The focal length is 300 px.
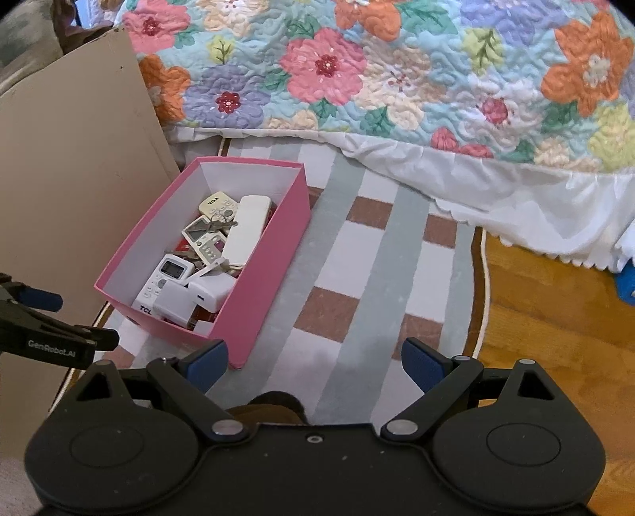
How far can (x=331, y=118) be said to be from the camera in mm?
475

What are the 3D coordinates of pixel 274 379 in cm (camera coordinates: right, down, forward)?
(-5.2, 12.9, 34.2)

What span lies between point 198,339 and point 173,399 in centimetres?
23.2

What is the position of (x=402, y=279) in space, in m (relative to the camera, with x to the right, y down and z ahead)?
(0.122, 0.007, 0.411)

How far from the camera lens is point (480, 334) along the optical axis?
0.35 m

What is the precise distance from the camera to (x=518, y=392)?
0.06m

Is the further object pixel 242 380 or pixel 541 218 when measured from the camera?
pixel 541 218

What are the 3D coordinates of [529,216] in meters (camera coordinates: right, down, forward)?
(0.372, -0.102, 0.411)

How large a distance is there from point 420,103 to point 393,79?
5.9 cm

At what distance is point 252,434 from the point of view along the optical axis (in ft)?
0.18

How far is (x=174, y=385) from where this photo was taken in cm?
7.0

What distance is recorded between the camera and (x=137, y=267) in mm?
379

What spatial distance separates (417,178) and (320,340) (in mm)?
313

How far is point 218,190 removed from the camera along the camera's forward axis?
19.87 inches

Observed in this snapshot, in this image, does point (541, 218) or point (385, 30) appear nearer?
point (385, 30)

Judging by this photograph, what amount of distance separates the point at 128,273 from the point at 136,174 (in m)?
0.19

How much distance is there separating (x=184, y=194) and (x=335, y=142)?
0.940 ft

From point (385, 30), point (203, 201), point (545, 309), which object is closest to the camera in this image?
point (385, 30)

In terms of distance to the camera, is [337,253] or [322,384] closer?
[322,384]

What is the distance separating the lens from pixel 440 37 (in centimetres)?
26.7

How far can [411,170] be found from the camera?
460mm

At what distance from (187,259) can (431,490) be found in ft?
1.54

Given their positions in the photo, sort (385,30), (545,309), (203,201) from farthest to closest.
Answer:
(203,201) → (545,309) → (385,30)
